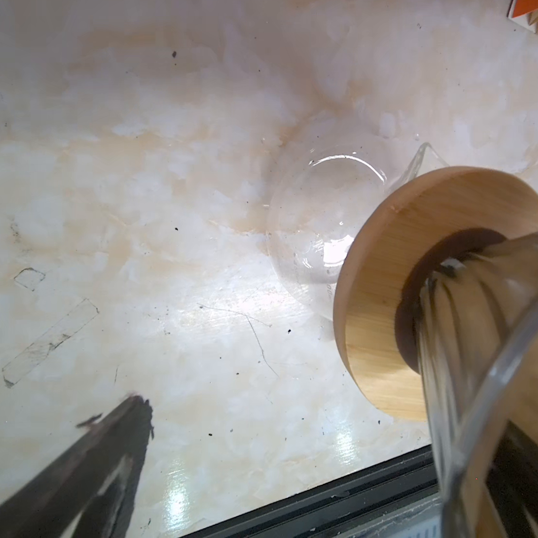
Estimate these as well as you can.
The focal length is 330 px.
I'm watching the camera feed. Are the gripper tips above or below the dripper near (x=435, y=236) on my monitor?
below
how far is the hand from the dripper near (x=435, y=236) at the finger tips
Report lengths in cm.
7.3
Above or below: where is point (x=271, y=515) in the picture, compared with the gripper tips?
below
